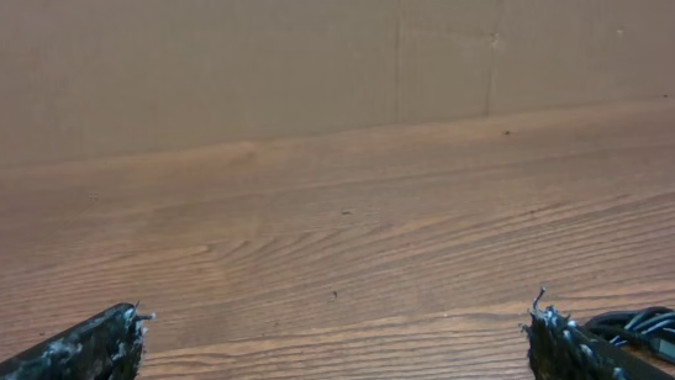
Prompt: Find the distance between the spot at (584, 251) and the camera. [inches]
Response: 13.8 inches

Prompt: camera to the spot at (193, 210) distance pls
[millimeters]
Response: 459 millimeters

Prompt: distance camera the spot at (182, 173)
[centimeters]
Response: 54.1 centimeters

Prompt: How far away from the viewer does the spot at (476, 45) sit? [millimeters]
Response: 587 millimeters

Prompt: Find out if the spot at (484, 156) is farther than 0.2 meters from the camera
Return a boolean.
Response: true

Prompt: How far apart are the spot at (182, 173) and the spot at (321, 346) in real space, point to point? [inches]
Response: 13.7 inches

